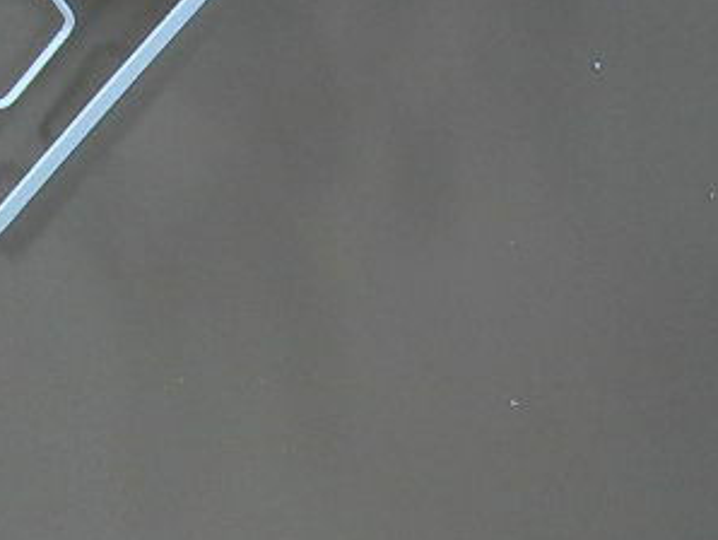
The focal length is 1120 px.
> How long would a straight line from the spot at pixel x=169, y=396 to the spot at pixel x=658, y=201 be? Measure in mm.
197 mm
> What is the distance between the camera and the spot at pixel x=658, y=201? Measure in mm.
417 mm
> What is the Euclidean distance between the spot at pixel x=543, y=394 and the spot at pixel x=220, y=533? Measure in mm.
131 mm
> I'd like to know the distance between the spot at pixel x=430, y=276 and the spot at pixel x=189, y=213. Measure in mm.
93 mm
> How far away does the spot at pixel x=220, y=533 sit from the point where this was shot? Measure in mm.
415 mm
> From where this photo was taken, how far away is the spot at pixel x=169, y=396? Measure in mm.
422 mm
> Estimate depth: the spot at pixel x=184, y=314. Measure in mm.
425 mm
